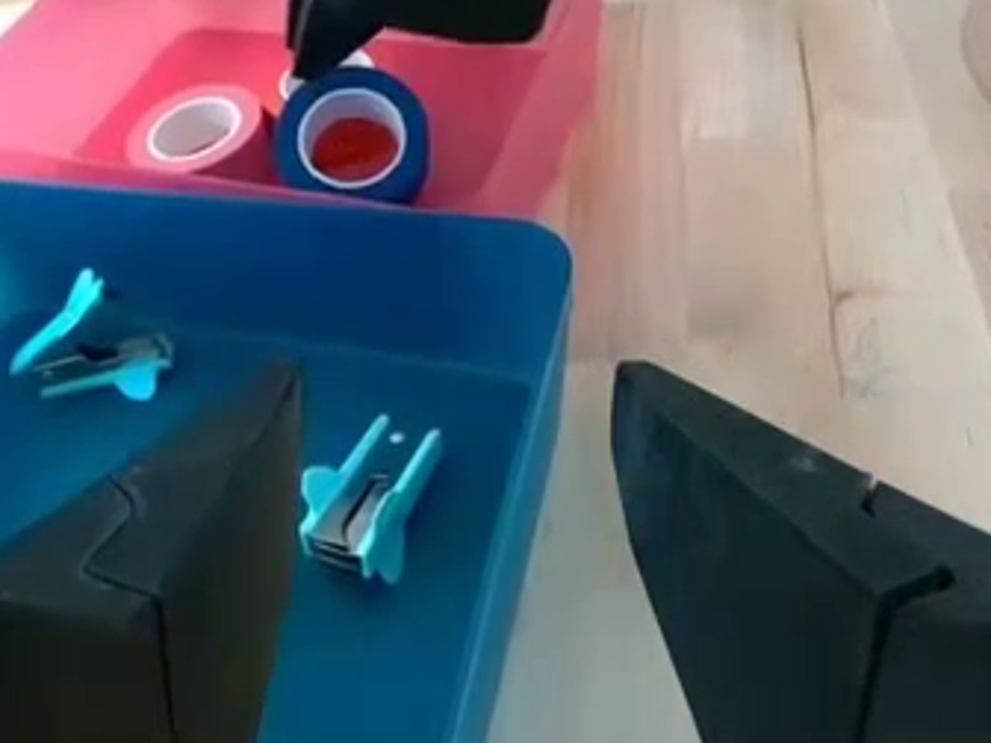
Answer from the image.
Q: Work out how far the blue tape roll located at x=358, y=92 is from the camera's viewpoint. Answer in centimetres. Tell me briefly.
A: Roughly 37.0 centimeters.
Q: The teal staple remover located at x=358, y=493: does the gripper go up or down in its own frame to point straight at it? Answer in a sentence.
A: Go down.
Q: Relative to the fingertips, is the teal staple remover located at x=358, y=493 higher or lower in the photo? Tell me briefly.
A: The teal staple remover located at x=358, y=493 is lower in the photo.
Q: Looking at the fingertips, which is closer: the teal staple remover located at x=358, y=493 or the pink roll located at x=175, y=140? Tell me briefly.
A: closer: the teal staple remover
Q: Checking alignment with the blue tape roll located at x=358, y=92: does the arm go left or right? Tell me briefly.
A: From what I can see, left.
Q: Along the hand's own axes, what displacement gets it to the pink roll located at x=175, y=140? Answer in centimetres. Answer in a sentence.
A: You'd move 10.2 centimeters to the left, 5.5 centimeters down and 33.5 centimeters forward.
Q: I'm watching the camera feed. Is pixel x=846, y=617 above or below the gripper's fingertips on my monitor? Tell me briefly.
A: In the picture, pixel x=846, y=617 is below the gripper's fingertips.
